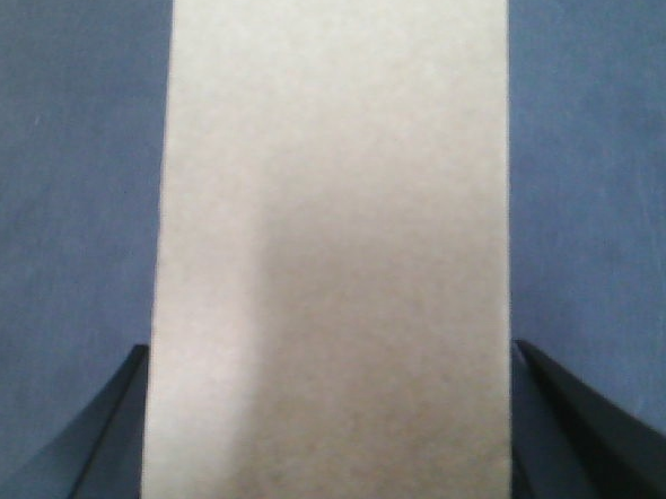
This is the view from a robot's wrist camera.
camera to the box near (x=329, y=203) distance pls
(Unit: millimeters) Roughly 82 mm.
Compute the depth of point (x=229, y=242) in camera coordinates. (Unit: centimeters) Maybe 8.3 cm.
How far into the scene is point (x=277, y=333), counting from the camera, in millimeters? Its depth is about 81 mm.
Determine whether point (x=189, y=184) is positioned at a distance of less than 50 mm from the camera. nope
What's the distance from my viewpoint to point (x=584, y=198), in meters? It's roughly 0.372 m from the lens.
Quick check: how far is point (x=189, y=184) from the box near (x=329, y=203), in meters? approx 0.021 m
